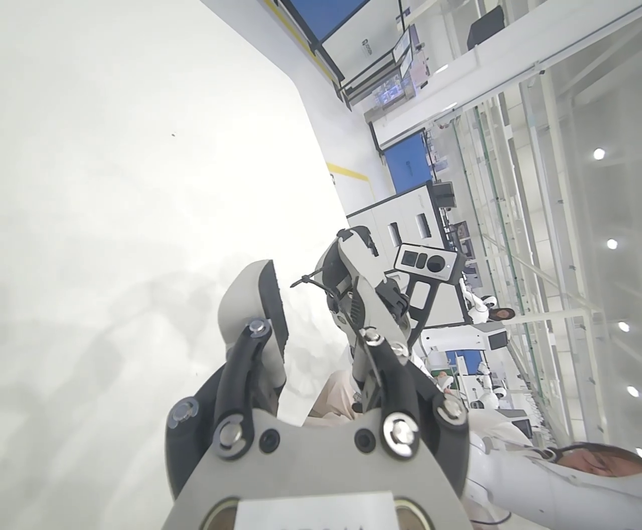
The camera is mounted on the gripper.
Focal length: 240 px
<question>Work out how far the spot at pixel (x=407, y=122) is from the camera's viewpoint.
A: 3.11 m
B: 1.80 m
C: 5.37 m</question>
<answer>A</answer>
<question>How far into the scene is the spot at pixel (x=396, y=187), counting from the camera?
A: 3.98 m
B: 6.24 m</question>
<answer>A</answer>
<question>Compared with the spot at pixel (x=369, y=93), is the spot at pixel (x=326, y=141) farther from the camera?
A: Yes
B: No</question>
<answer>B</answer>
<question>Tell me the distance from the camera to the spot at pixel (x=444, y=303).
A: 0.30 m
B: 0.58 m
C: 2.17 m
D: 1.12 m</question>
<answer>D</answer>
